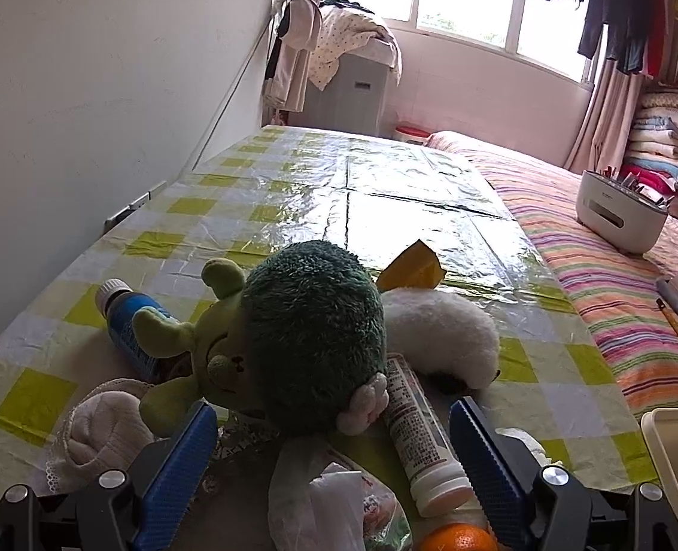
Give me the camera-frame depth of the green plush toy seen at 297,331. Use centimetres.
14.4 cm
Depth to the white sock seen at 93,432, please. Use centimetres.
12.8 cm
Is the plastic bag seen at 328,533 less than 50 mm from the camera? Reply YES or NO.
NO
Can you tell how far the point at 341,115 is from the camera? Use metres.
1.965 m
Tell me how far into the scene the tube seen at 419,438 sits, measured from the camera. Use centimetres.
17.4 cm
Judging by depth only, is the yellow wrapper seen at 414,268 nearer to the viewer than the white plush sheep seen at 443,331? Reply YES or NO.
NO
